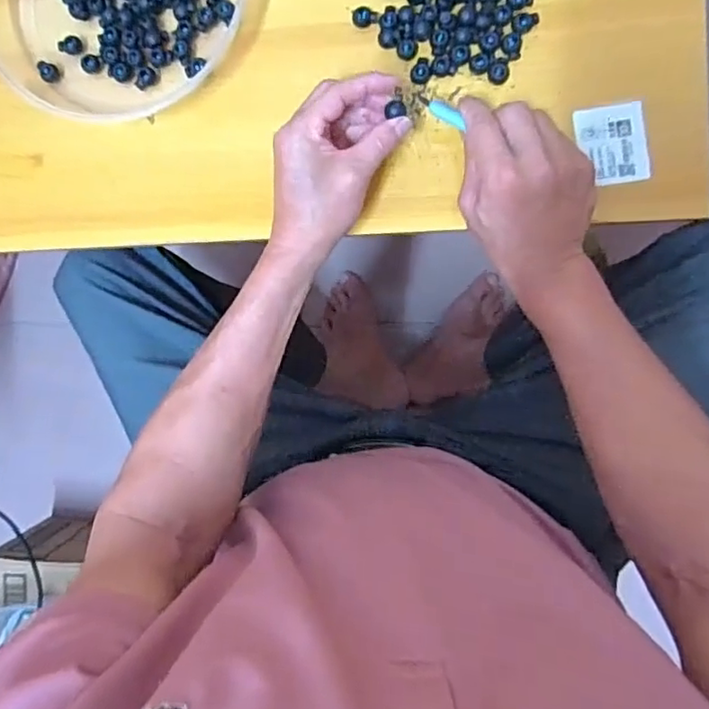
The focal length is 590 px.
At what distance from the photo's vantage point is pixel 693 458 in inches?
15.04

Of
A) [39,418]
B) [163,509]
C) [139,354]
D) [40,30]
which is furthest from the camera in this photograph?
[39,418]

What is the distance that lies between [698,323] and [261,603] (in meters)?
0.460

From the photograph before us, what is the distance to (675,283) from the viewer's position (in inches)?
22.47

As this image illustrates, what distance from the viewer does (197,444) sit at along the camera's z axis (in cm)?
39.7

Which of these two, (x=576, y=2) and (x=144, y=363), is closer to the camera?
(x=576, y=2)

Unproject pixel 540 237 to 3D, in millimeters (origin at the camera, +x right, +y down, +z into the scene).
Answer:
(124, -80, 408)

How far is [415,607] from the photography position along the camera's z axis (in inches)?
11.73

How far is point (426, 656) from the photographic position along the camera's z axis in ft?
0.883

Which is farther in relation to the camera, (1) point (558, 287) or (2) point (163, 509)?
(1) point (558, 287)

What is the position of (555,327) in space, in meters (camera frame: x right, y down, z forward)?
(0.139, -0.021, 0.429)

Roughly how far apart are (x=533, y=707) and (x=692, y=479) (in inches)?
7.63

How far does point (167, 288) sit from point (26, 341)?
0.599 m

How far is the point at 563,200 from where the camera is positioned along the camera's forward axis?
40.6 cm

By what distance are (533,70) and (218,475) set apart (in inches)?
15.09

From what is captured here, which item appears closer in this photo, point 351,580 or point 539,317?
point 351,580

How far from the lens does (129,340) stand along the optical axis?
1.988 feet

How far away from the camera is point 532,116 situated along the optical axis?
41.0cm

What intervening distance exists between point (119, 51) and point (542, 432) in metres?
0.506

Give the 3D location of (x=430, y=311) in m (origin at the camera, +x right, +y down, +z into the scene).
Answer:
(0.129, -0.078, 1.045)

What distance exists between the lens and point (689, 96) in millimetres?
443

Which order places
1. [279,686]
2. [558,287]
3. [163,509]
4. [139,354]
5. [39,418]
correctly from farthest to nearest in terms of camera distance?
[39,418]
[139,354]
[558,287]
[163,509]
[279,686]

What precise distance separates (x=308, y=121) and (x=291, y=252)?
90 millimetres
